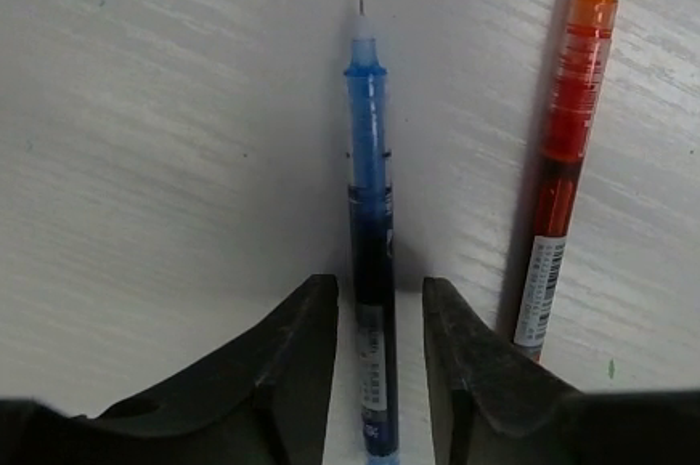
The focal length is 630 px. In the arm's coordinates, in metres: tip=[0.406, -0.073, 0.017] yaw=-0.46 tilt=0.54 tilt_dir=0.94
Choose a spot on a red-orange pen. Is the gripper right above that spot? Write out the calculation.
Red-orange pen: pixel (593, 5)
Spot straight below the gripper: (378, 287)
Gap right in the image: about 0.043 m
Gap up in the image: about 0.064 m
Image right, in the arm's axes = (cos(yaw), sin(yaw)) = (cos(-0.46), sin(-0.46)) = (0.896, -0.444)
Image up, in the arm's axes = (-sin(yaw), cos(yaw)) = (0.444, 0.896)
Move = gap right * image right + gap up * image up = 0.043 * (0.896, -0.444) + 0.064 * (0.444, 0.896) = (0.067, 0.038) m
Target = tip + move = (0.406, -0.073) + (0.067, 0.038) = (0.473, -0.035) m
Length of the move = sqrt(0.067^2 + 0.038^2) = 0.077 m
Lined up (within 0.02 m)? 0.077 >= 0.02, so no
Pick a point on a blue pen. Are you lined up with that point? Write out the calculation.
Blue pen: pixel (371, 209)
Spot straight below the gripper: (378, 287)
Gap right in the image: about -0.001 m
Gap up in the image: about 0.022 m
Image right, in the arm's axes = (cos(yaw), sin(yaw)) = (cos(-0.46), sin(-0.46)) = (0.896, -0.444)
Image up, in the arm's axes = (-sin(yaw), cos(yaw)) = (0.444, 0.896)
Move = gap right * image right + gap up * image up = -0.001 * (0.896, -0.444) + 0.022 * (0.444, 0.896) = (0.009, 0.020) m
Target = tip + move = (0.406, -0.073) + (0.009, 0.020) = (0.415, -0.053) m
Length of the move = sqrt(0.009^2 + 0.020^2) = 0.022 m
Lined up (within 0.02 m)? 0.022 >= 0.02, so no
